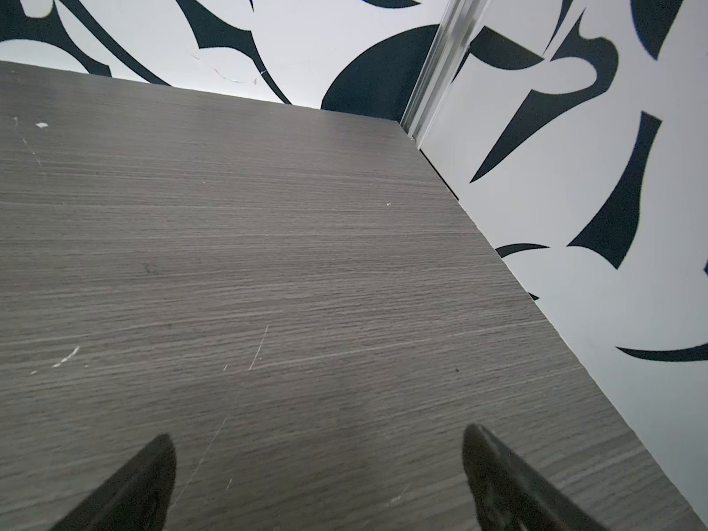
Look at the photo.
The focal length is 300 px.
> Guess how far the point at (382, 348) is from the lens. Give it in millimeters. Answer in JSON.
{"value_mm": 196}
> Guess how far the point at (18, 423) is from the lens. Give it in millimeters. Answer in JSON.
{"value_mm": 113}
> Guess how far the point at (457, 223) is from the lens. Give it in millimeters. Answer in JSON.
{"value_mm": 325}
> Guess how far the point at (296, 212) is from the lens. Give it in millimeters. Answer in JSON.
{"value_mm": 257}
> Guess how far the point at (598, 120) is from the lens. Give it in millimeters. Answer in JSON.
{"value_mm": 288}
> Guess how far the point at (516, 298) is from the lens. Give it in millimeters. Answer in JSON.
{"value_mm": 273}
